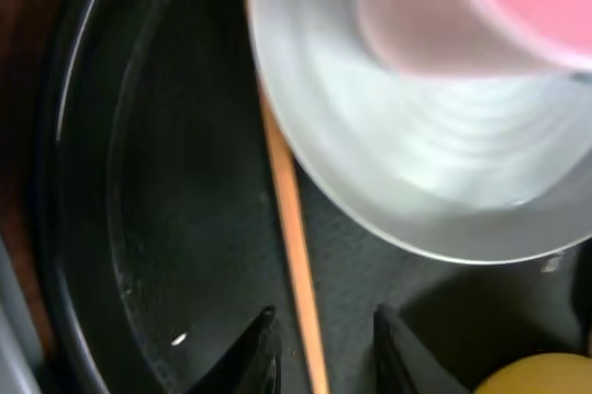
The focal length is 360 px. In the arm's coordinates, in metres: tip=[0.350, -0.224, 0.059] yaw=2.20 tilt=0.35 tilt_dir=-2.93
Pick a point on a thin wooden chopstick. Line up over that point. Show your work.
Thin wooden chopstick: pixel (292, 220)
Going straight down, the gripper lands at: (307, 256)
Offset right in the picture: about -0.007 m
Offset up in the picture: about 0.016 m
Picture right, in the arm's axes = (cos(yaw), sin(yaw)) = (cos(2.20), sin(2.20)) = (-0.589, 0.808)
Picture up, in the arm's axes = (-sin(yaw), cos(yaw)) = (-0.808, -0.589)
Move = offset right * picture right + offset up * picture up = -0.007 * (-0.589, 0.808) + 0.016 * (-0.808, -0.589) = (-0.009, -0.015) m
New position = tip + move = (0.350, -0.224) + (-0.009, -0.015) = (0.341, -0.239) m
Distance to move = sqrt((-0.009)^2 + (-0.015)^2) = 0.017 m
Already lined up (within 0.02 m)? 0.017 < 0.02, so yes
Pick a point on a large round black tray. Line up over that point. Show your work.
Large round black tray: pixel (144, 220)
Going straight down, the gripper lands at: (307, 256)
Offset right in the picture: about -0.066 m
Offset up in the picture: about 0.017 m
Picture right, in the arm's axes = (cos(yaw), sin(yaw)) = (cos(2.20), sin(2.20)) = (-0.589, 0.808)
Picture up, in the arm's axes = (-sin(yaw), cos(yaw)) = (-0.808, -0.589)
Move = offset right * picture right + offset up * picture up = -0.066 * (-0.589, 0.808) + 0.017 * (-0.808, -0.589) = (0.025, -0.063) m
New position = tip + move = (0.350, -0.224) + (0.025, -0.063) = (0.375, -0.287) m
Distance to move = sqrt(0.025^2 + (-0.063)^2) = 0.068 m
Already lined up (within 0.02 m)? 0.068 >= 0.02, so no
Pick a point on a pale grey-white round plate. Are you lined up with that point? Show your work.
Pale grey-white round plate: pixel (461, 188)
Going straight down, the gripper lands at: (307, 256)
Offset right in the picture: about 0.068 m
Offset up in the picture: about 0.029 m
Picture right, in the arm's axes = (cos(yaw), sin(yaw)) = (cos(2.20), sin(2.20)) = (-0.589, 0.808)
Picture up, in the arm's axes = (-sin(yaw), cos(yaw)) = (-0.808, -0.589)
Move = offset right * picture right + offset up * picture up = 0.068 * (-0.589, 0.808) + 0.029 * (-0.808, -0.589) = (-0.063, 0.038) m
New position = tip + move = (0.350, -0.224) + (-0.063, 0.038) = (0.287, -0.186) m
Distance to move = sqrt((-0.063)^2 + 0.038^2) = 0.074 m
Lined up (within 0.02 m)? 0.074 >= 0.02, so no
